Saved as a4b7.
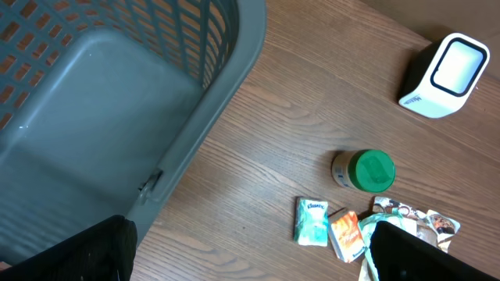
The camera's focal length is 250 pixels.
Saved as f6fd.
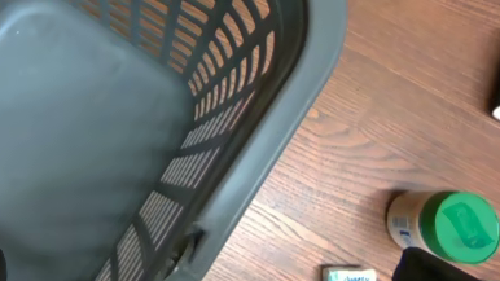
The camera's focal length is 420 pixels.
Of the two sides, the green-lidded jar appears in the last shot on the right.
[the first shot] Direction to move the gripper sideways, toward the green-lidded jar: right.
